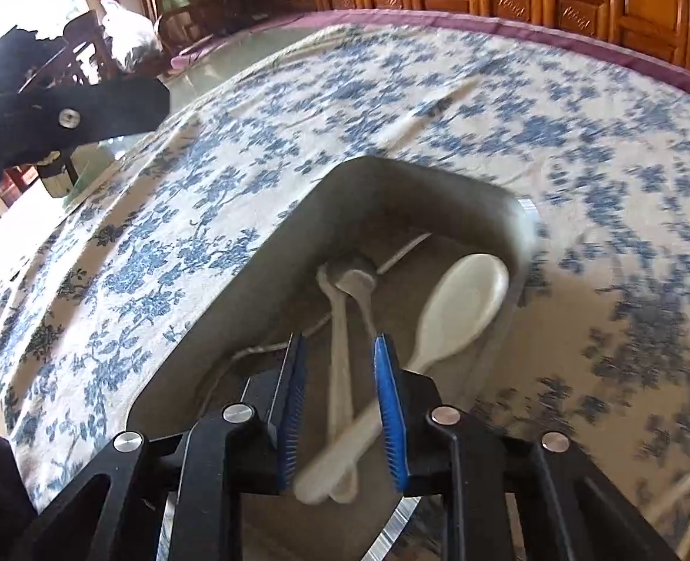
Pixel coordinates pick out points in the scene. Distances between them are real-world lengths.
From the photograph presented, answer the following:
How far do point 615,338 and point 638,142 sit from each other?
0.232 m

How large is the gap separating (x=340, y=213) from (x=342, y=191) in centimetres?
1.4

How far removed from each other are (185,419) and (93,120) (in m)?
0.143

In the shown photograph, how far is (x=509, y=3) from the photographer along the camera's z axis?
80.7 centimetres

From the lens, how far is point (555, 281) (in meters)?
0.192

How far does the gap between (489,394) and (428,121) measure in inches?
10.11

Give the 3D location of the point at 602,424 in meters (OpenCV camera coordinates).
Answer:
(0.129, 0.075, 0.138)

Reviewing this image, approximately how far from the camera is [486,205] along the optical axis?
0.604 feet

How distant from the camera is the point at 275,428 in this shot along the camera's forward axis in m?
0.078

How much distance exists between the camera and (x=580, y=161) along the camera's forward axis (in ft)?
0.814

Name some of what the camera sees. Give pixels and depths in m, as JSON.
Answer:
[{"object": "white ceramic spoon", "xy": [460, 313], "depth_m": 0.176}, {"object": "metal tray", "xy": [490, 198], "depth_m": 0.180}, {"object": "thin fork", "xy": [402, 251], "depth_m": 0.207}, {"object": "metal spoon", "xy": [352, 284], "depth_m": 0.197}]

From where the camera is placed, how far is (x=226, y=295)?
0.167 m

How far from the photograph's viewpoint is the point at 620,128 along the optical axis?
0.266m

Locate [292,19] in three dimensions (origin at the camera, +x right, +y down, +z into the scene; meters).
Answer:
(-0.216, -1.074, 1.207)

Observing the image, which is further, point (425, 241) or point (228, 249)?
point (228, 249)

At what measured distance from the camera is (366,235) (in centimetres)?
23.5

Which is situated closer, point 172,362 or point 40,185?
point 172,362

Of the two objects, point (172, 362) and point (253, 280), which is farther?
point (253, 280)
